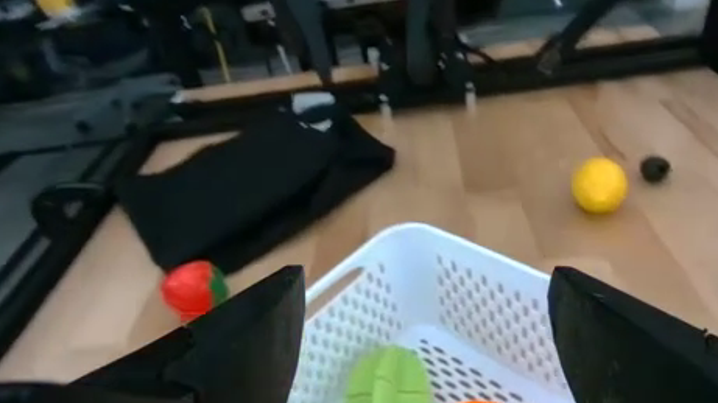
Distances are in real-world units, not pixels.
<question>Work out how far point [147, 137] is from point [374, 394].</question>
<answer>0.533 m</answer>
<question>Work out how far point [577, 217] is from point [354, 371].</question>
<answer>0.243 m</answer>
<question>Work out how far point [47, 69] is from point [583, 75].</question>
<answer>3.559 m</answer>
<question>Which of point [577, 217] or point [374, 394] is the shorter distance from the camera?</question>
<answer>Point [374, 394]</answer>
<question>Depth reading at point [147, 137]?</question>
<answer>0.675 m</answer>
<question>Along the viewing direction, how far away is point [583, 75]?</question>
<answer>0.616 m</answer>
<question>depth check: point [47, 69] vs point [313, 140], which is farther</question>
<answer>Point [47, 69]</answer>
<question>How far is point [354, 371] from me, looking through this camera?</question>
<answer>0.293 m</answer>
